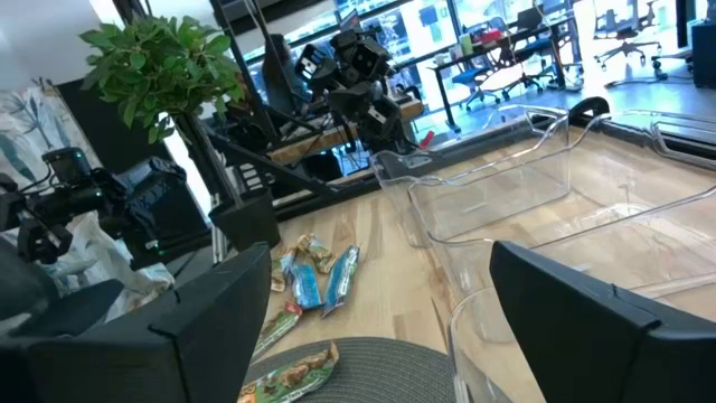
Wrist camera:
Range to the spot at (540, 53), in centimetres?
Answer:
381
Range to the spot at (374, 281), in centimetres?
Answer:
45
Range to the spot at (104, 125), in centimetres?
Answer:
306
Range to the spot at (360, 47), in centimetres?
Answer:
58
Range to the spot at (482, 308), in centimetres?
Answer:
34
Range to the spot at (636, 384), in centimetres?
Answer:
6
